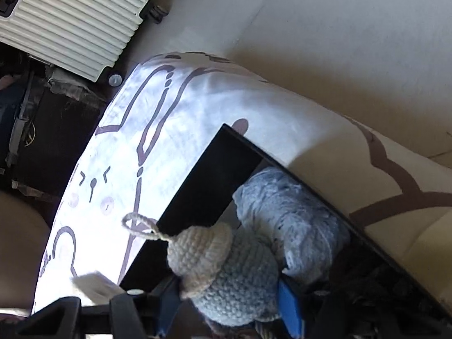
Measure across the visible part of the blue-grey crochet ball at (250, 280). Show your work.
Physical size ≈ 4.0 cm
Edge pixels: (223, 325), (270, 249)
Size in the image = √((270 − 223)² + (325 − 249)²) = 89 px
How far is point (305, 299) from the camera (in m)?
0.100
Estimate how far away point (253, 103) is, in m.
0.261
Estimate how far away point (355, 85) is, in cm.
37.3
